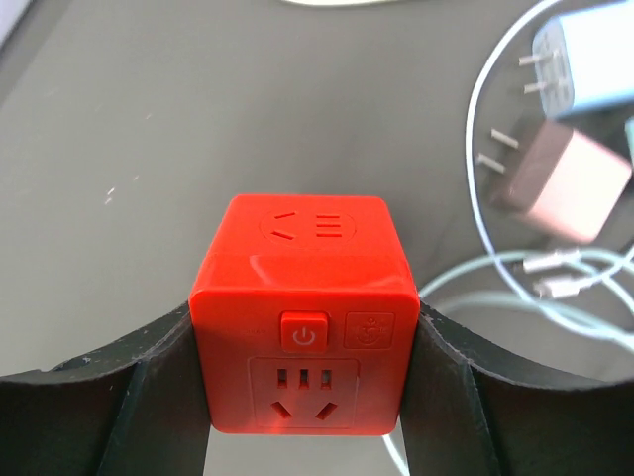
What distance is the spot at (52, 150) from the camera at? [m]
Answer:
0.205 m.
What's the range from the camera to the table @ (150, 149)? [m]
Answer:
0.202 m.
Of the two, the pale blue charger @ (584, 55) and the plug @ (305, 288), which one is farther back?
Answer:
The pale blue charger.
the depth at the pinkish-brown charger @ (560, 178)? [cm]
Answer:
16.5 cm.
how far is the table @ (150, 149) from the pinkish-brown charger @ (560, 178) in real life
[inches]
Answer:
7.7 in.
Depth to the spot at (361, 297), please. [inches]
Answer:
3.9 in.
